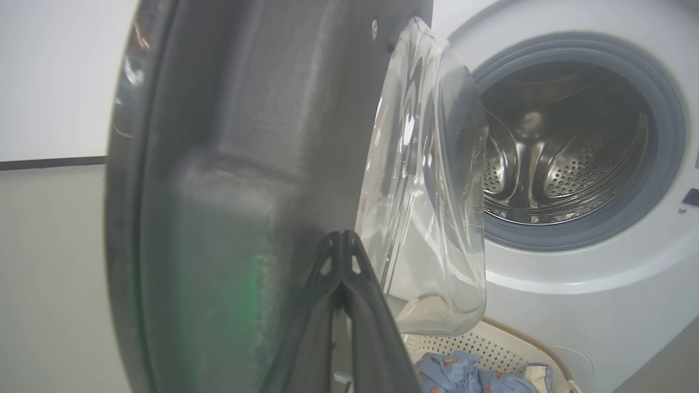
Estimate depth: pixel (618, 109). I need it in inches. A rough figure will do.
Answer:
13 in
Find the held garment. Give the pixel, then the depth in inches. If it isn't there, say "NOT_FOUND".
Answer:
NOT_FOUND
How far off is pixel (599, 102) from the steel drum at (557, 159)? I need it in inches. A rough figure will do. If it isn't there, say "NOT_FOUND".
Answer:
4 in
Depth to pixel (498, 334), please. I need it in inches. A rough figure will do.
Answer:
21 in
